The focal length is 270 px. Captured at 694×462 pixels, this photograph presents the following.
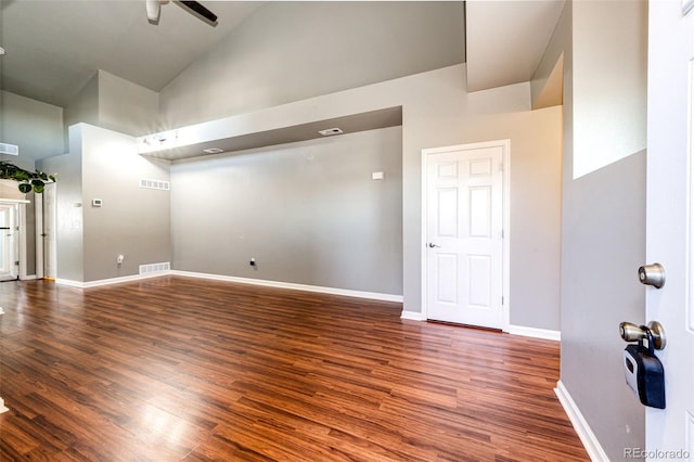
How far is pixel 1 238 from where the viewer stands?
573cm

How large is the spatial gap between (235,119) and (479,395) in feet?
16.5

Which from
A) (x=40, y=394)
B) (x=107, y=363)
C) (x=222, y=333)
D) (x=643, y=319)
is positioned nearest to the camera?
(x=643, y=319)

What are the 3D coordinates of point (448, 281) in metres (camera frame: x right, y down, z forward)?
(1.22, 0.61, 3.27)

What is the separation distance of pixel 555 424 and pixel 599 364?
52 cm

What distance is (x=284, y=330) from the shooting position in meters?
3.11

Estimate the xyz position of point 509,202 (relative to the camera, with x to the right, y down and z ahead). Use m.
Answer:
(1.77, -0.31, 2.97)

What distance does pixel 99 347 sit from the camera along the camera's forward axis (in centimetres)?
268

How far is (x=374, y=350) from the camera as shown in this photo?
8.53 feet

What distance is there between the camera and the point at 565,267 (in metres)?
1.83

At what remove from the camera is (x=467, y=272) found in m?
3.18

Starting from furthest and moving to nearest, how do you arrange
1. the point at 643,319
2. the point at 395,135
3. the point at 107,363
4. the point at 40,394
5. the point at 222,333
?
the point at 395,135
the point at 222,333
the point at 107,363
the point at 40,394
the point at 643,319

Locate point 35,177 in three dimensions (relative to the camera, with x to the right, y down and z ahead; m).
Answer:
(-5.97, -1.03, 5.20)

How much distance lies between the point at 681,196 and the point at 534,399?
184 cm

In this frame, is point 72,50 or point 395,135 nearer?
point 395,135

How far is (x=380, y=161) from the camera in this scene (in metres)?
4.31

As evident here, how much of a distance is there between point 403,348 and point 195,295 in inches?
146

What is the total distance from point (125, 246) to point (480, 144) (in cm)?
686

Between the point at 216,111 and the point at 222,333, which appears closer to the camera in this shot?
the point at 222,333

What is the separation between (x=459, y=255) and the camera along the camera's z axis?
3.21 metres

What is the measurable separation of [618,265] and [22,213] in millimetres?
9405

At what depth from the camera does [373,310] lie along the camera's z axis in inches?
151

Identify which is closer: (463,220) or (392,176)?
(463,220)
